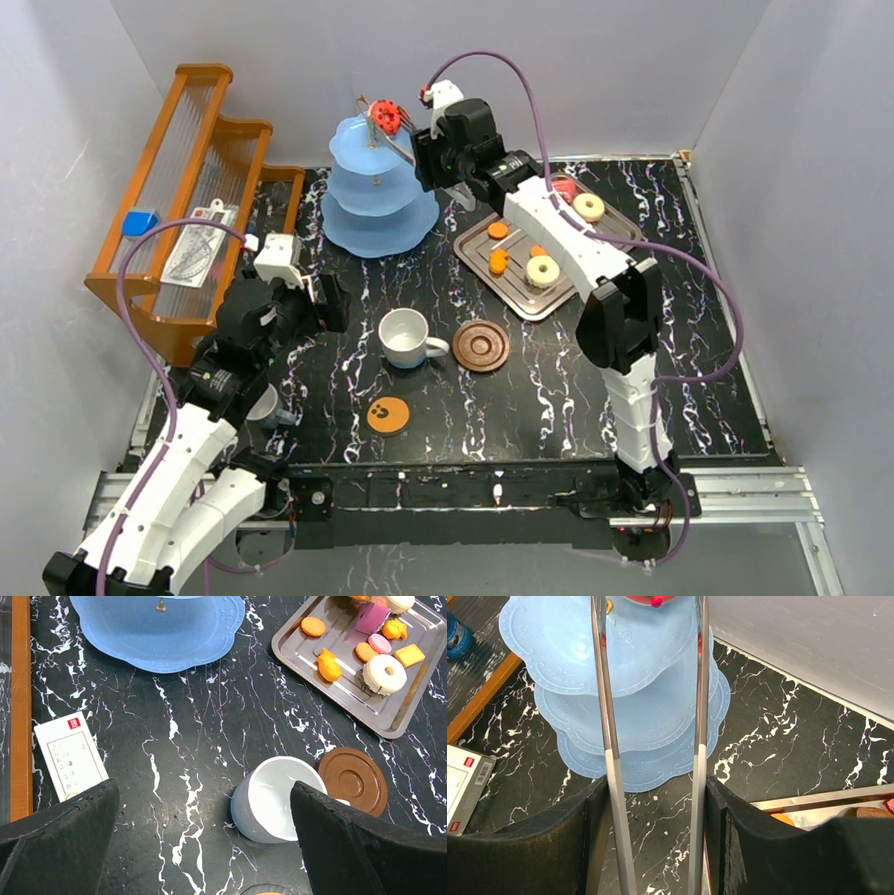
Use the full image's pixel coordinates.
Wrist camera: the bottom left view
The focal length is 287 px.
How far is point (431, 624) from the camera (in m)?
0.569
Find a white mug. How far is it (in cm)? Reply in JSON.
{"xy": [278, 796], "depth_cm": 33.1}
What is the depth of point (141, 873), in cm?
32.2
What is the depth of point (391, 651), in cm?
52.2
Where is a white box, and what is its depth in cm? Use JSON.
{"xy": [72, 756], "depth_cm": 31.7}
